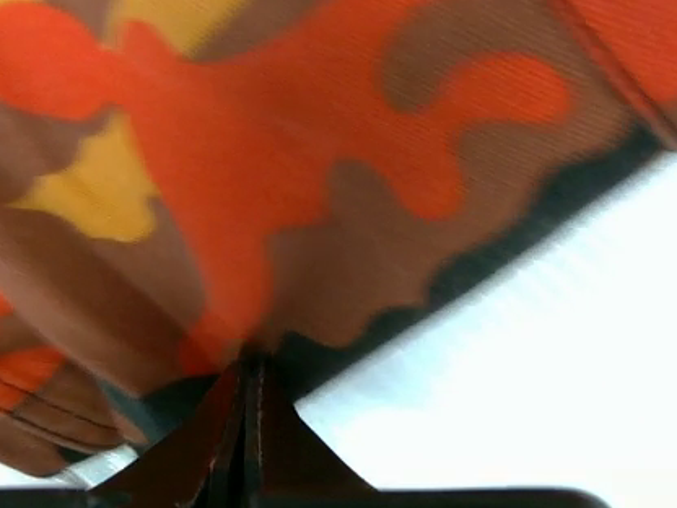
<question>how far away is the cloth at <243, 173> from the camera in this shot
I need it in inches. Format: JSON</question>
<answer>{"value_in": 4.6}</answer>
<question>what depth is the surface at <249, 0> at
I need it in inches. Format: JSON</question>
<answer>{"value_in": 4.0}</answer>
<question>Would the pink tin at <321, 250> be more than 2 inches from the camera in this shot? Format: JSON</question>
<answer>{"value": null}</answer>
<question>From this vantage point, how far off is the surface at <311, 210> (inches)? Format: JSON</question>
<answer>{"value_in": 4.6}</answer>
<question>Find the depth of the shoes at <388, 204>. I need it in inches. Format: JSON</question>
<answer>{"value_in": null}</answer>
